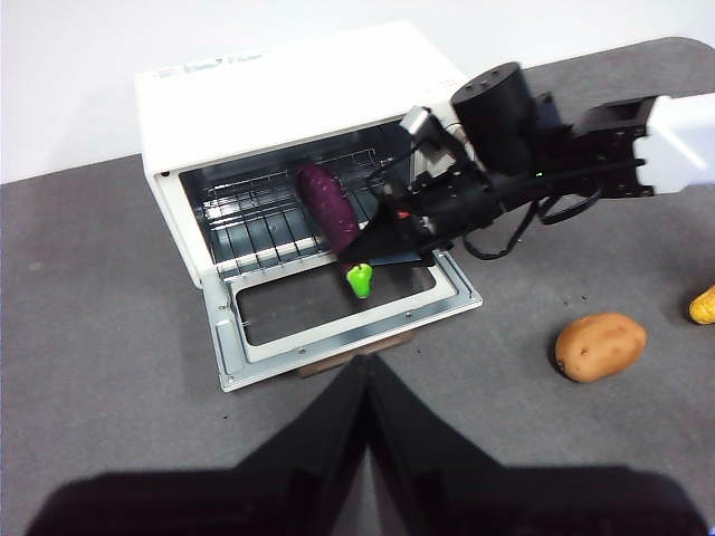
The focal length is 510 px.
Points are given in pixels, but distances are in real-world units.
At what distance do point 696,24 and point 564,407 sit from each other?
97.9 cm

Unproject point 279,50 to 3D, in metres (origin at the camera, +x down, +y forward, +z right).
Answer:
(-0.273, 0.637, -0.108)

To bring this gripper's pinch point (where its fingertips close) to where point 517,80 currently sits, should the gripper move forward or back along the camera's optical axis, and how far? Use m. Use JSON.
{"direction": "forward", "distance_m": 0.265}

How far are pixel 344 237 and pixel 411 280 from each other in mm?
123

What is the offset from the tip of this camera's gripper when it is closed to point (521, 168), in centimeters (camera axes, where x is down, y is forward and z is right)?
(-11.2, 29.8, 13.1)

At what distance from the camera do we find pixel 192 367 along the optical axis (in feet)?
1.869

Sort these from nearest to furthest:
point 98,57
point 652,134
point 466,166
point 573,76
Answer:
point 652,134, point 466,166, point 98,57, point 573,76

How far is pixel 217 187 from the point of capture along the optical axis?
70.0 cm

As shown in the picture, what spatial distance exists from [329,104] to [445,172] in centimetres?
16.1

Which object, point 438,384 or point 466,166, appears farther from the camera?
point 438,384

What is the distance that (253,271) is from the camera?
2.007ft

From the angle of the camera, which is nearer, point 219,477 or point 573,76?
point 219,477

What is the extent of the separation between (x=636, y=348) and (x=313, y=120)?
15.72 inches

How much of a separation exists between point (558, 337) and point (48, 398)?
1.850 feet

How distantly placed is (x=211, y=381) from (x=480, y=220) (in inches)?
13.22

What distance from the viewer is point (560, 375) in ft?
1.783

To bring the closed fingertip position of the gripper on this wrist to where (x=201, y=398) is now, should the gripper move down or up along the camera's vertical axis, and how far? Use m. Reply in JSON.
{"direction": "down", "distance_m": 0.112}

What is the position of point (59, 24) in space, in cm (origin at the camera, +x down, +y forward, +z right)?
(-33.1, 68.5, -41.4)

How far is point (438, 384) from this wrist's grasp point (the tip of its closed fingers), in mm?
429

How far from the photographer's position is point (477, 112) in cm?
40.9

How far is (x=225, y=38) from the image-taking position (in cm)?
77.0

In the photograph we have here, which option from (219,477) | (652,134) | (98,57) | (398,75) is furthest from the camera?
(98,57)

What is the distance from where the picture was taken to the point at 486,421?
514 mm

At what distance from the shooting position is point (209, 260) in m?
0.583

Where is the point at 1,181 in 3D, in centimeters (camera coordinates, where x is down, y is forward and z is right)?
(-13.9, 81.0, -58.1)

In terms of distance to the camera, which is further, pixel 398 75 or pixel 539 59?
pixel 539 59

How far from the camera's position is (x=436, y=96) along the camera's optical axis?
0.541m
